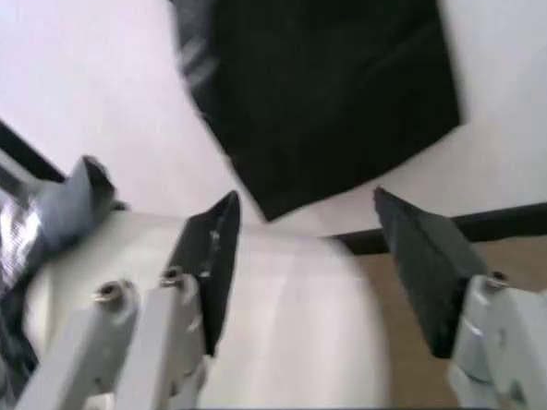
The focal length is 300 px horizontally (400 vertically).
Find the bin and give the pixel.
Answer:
(289, 328)

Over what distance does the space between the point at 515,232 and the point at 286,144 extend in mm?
396

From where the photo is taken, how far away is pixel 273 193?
48.1cm

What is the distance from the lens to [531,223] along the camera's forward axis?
46.5cm

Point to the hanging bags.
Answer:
[317, 88]

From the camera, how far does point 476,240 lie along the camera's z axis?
0.516 m

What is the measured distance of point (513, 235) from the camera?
48.4cm

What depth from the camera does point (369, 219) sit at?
593mm

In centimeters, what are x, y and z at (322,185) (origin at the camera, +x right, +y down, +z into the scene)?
(7.5, -2.3, 46.1)

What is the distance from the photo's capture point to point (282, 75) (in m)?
0.364

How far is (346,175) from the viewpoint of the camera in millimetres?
449

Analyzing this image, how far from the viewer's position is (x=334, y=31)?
0.333m

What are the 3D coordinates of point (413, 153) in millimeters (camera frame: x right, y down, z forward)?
(198, -54, 419)
